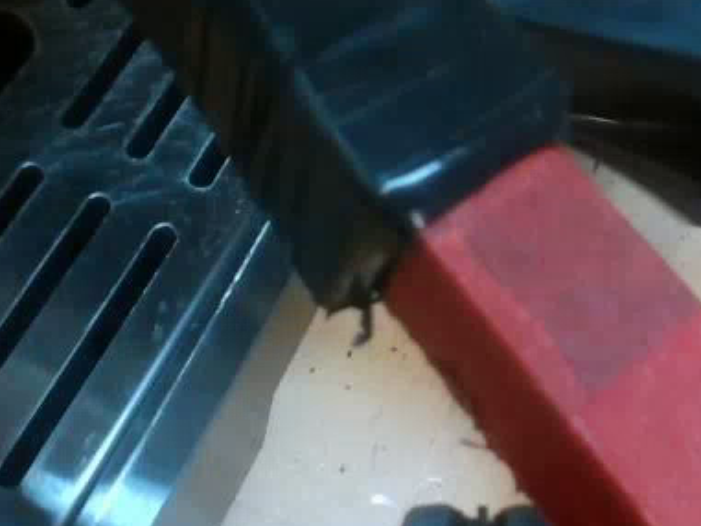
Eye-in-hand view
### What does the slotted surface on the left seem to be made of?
Shiny metal, likely stainless steel

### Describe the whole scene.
A shiny metal surface with long slots fills the left side, and a blocky black and red object reaches across from the top to the lower right. Beneath them is a pale surface scattered with dark specks. The view is close up and somewhat blurry.

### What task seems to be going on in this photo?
It may be coffee making or cleaning up around a coffee machine, though the photo doesn't show it for certain.

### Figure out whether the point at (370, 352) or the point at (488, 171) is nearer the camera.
I'd say the point at (488, 171).

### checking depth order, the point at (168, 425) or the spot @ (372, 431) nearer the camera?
The point at (168, 425), by the look of it.

